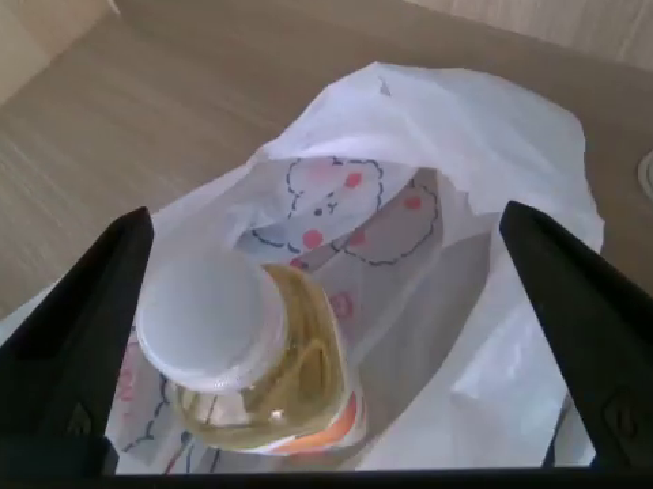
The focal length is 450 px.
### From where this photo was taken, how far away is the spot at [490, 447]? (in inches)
Roughly 5.4 in from the viewpoint.

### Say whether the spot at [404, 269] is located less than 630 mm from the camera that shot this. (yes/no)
Yes

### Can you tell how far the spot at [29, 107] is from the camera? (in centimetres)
The camera is 45.3 cm from the spot at [29, 107].

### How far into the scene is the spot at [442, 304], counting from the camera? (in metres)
0.271 m or so.

